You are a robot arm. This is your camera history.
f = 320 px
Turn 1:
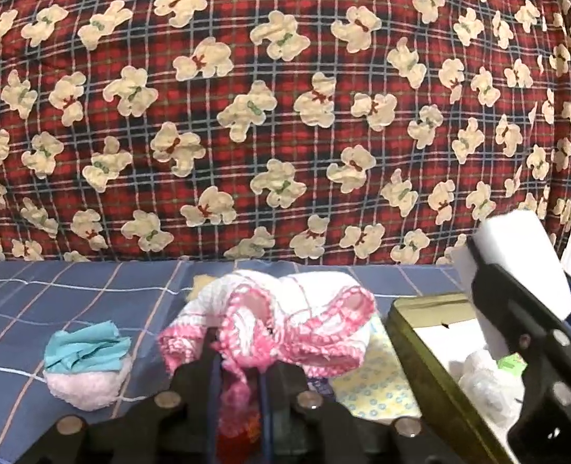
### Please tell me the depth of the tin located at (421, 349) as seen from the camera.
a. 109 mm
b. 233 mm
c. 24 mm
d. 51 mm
b

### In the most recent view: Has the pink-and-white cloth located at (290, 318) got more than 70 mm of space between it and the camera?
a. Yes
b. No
a

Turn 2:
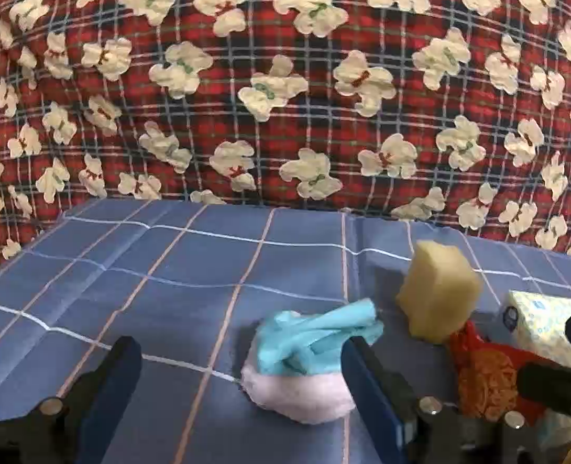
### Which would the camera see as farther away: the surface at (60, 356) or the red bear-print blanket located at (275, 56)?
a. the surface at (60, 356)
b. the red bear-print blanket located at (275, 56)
b

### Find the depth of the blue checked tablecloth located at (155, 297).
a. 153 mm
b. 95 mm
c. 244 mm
c

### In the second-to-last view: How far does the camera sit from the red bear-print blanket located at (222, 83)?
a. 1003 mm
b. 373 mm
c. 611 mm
b

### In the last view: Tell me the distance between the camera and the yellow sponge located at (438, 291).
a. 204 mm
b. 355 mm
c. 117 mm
a

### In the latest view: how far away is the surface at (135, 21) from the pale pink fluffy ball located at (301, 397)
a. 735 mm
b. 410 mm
b

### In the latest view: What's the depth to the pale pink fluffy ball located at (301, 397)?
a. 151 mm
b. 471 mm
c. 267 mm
a

